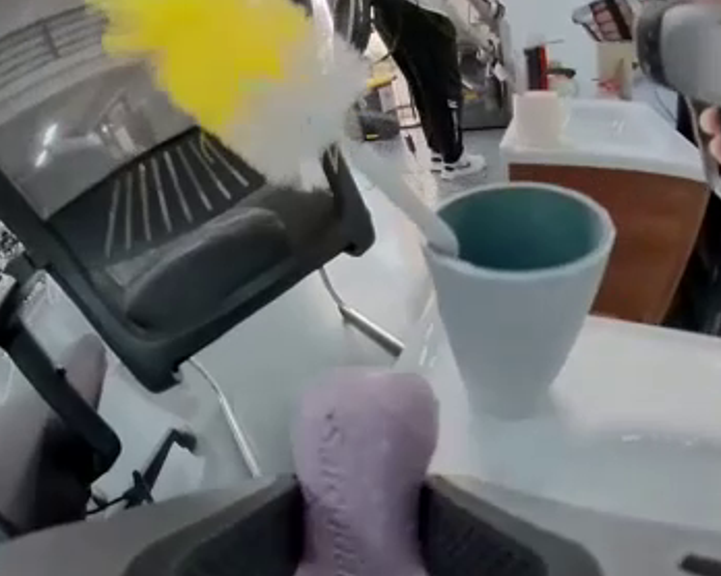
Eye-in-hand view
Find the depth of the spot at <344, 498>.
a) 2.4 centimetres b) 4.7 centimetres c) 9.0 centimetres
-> c
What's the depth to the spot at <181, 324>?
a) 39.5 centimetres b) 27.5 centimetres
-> a
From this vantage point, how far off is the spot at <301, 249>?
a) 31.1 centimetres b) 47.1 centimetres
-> b
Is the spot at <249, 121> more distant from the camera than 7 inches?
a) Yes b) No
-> b
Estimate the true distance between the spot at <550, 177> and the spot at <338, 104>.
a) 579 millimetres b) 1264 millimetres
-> a
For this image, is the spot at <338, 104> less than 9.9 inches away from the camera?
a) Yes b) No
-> a
